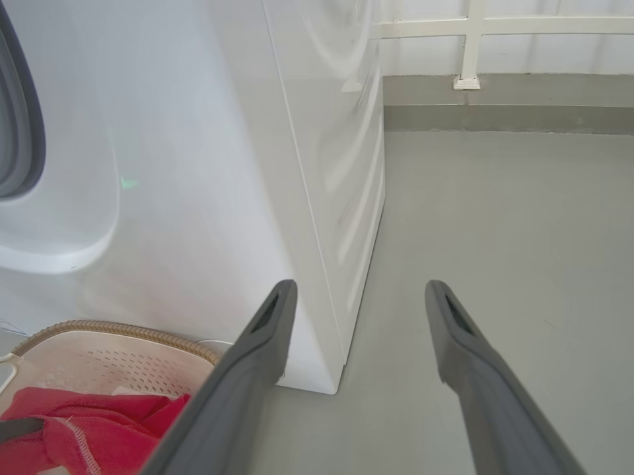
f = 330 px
The surface at [185, 157]: less than 6.9 cm from camera?
Answer: no
Compute the depth of the surface at [577, 81] in camera coordinates.
Answer: 77.4 cm
Is the surface at [58, 380] nearer the camera than the surface at [147, 226], or is it the reverse?
Answer: the surface at [147, 226]
Distance from the surface at [0, 383] to the surface at [431, 438]?
Answer: 46.7 cm
How far does the camera sit from the surface at [0, 383]?
Answer: 35.5 cm
the depth at the surface at [431, 438]?
Answer: 34.0 cm
Estimate the distance between the camera and the surface at [33, 252].
Answer: 33.5 cm
